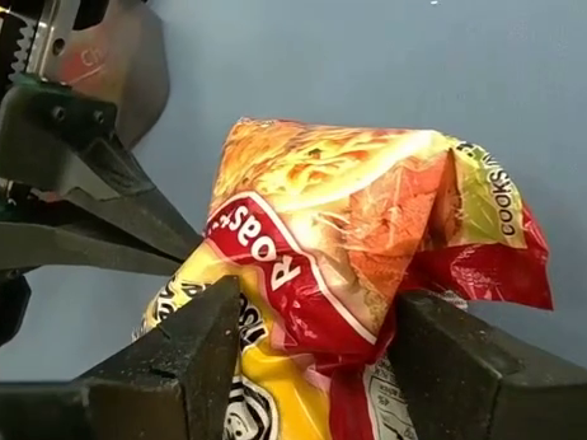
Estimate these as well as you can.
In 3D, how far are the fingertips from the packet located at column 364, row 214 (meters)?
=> 0.030 m
